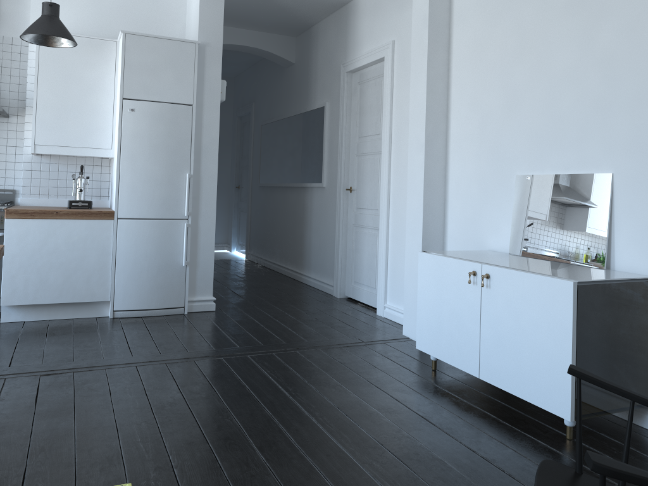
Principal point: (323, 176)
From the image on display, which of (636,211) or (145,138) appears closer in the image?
(636,211)

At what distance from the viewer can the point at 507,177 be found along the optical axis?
12.0ft

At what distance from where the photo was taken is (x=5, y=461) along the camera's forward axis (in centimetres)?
217

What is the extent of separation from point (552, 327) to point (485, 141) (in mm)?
1600

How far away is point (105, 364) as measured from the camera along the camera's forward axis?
336 centimetres

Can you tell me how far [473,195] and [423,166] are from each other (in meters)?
0.44

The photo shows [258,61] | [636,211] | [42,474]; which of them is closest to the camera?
[42,474]

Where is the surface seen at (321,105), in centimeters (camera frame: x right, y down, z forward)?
(-3, -81, 635)

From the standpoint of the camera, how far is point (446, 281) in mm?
3276

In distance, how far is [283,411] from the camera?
2757 mm

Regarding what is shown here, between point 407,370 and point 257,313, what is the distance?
183 cm

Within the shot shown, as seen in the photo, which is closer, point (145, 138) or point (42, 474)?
point (42, 474)

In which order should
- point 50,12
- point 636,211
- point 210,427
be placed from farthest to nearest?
point 50,12 → point 636,211 → point 210,427

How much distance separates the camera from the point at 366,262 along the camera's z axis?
5.42 metres

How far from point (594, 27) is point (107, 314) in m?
4.12

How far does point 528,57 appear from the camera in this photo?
11.5 ft

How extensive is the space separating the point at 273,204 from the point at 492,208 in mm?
4431

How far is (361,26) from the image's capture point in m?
5.60

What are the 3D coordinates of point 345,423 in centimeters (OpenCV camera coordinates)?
(10, 117, 263)

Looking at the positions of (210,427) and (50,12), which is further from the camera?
(50,12)

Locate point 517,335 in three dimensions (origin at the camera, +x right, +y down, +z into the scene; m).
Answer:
(0.95, 0.78, 2.74)

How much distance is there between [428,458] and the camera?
91.0 inches

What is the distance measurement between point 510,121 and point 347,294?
9.26ft
